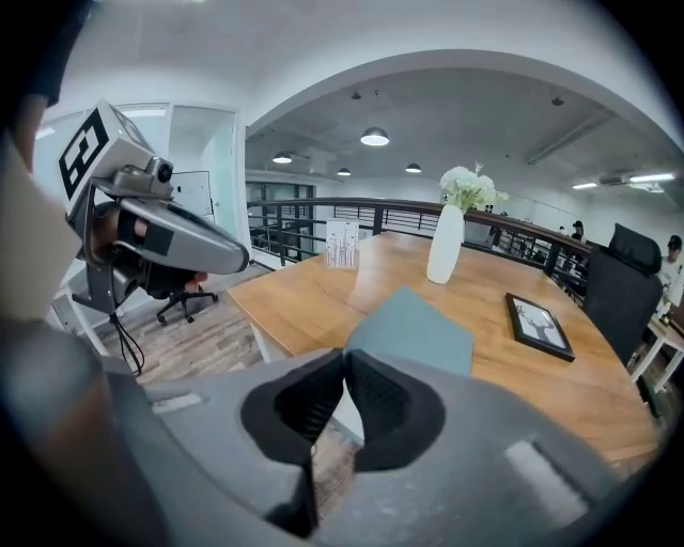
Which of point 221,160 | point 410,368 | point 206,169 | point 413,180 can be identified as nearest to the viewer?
point 410,368

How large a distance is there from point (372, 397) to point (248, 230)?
9.242ft

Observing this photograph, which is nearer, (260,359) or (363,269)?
(363,269)

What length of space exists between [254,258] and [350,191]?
17.395 feet

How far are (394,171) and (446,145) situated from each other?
1937mm

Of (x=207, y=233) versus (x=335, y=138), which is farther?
(x=335, y=138)

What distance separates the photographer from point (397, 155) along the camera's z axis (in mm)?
4821

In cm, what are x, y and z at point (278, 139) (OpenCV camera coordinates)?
(-202.1, -394.2, 391.6)

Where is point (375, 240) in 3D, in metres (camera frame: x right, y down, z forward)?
(0.155, -0.142, 0.798)

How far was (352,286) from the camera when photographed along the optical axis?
0.378 meters

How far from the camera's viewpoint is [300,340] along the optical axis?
22.8 cm

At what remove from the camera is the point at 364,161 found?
212.42 inches

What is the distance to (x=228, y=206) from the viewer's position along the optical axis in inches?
86.88

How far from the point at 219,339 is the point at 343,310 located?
1.308m

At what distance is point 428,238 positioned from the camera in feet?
3.136

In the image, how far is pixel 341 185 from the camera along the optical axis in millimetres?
6467

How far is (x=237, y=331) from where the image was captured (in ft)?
3.702

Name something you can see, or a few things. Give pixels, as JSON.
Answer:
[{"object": "cover", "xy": [418, 332]}]
